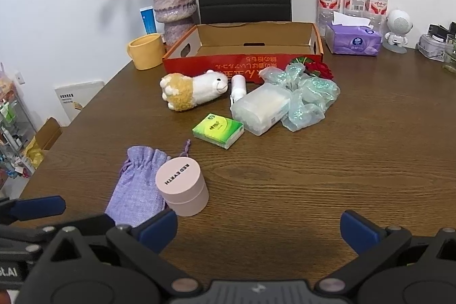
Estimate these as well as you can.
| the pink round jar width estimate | 5.3 centimeters |
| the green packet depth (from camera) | 37.5 centimeters |
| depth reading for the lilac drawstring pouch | 29.4 centimeters |
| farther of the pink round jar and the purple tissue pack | The purple tissue pack |
